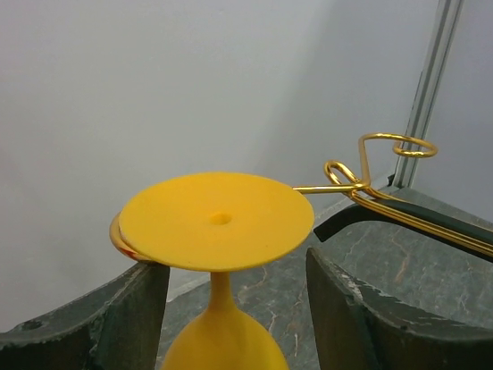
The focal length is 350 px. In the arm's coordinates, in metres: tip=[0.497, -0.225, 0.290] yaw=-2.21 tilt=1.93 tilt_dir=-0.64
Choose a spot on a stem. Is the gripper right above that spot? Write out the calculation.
Stem: at (221, 300)
Where the gripper would land: (236, 255)
Offset right in the image ≈ -0.006 m
Offset up in the image ≈ -0.016 m
Image right, in the arm's axes = (cos(yaw), sin(yaw)) = (cos(-2.21), sin(-2.21)) = (-0.597, -0.803)
Image up, in the arm's axes = (-sin(yaw), cos(yaw)) = (0.803, -0.597)
Move = offset right × image right + offset up × image up = -0.006 × (-0.597, -0.803) + (-0.016) × (0.803, -0.597) = (-0.009, 0.014) m
Target = tip + move = (0.497, -0.225) + (-0.009, 0.014) = (0.488, -0.211) m
Length of the move = √((-0.009)² + 0.014²) = 0.017 m
Lined up (within 0.02 m)? 0.017 < 0.02, so yes
